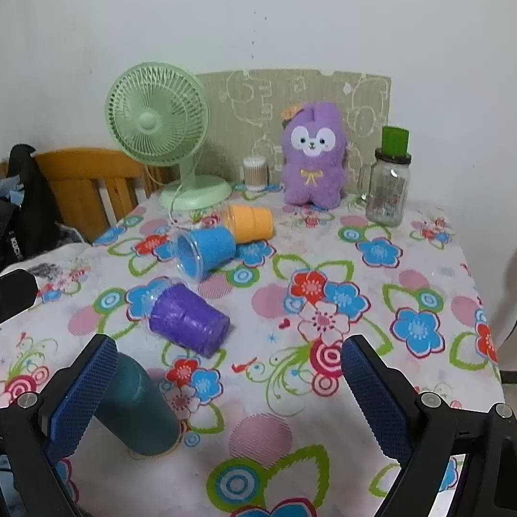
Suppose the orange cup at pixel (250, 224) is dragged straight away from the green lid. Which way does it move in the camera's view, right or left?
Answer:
left
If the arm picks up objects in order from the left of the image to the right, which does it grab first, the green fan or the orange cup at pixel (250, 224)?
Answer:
the green fan
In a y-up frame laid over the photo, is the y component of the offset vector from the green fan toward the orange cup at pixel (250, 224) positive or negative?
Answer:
negative
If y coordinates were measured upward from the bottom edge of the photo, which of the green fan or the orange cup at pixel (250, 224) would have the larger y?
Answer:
the green fan
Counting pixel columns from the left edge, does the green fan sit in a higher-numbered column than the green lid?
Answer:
no
